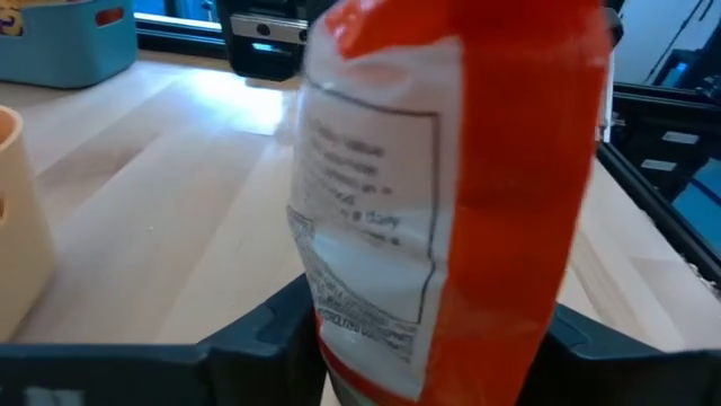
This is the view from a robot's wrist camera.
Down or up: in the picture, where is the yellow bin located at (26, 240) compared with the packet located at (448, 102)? Down
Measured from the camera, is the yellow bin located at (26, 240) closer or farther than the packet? Farther
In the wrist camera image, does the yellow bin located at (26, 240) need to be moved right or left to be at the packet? Right
